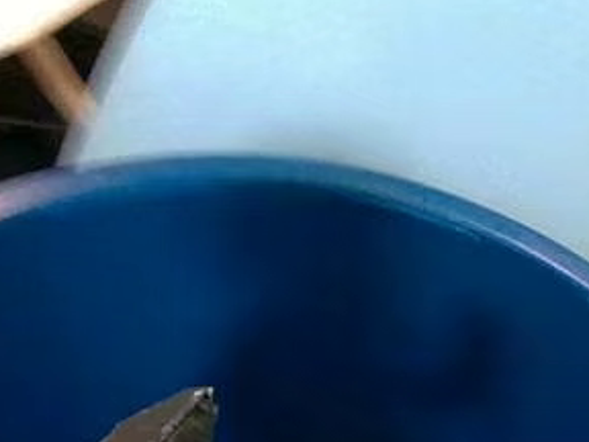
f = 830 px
the point at (448, 72) depth from viewpoint (inches): 12.7
3D distance between the point at (534, 29) and the point at (262, 78) (inches): 4.2
the point at (534, 29) depth (from camera) (inches): 12.2
distance to the point at (262, 78) minus distance to the point at (205, 428) (inches): 9.4
